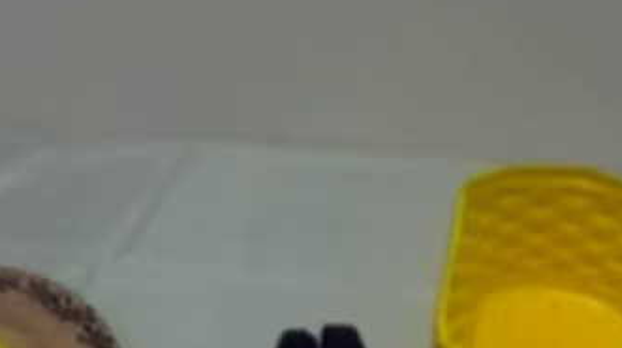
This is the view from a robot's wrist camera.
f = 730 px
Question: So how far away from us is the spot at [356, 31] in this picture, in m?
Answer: ~0.675 m

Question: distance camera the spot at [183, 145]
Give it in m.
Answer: ~0.740 m

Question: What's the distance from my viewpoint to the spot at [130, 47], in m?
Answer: ~0.715 m

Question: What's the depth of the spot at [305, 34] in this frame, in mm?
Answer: ~684 mm

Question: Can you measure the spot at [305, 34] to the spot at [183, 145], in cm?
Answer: ~17.1 cm

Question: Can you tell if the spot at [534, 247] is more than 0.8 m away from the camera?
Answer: No

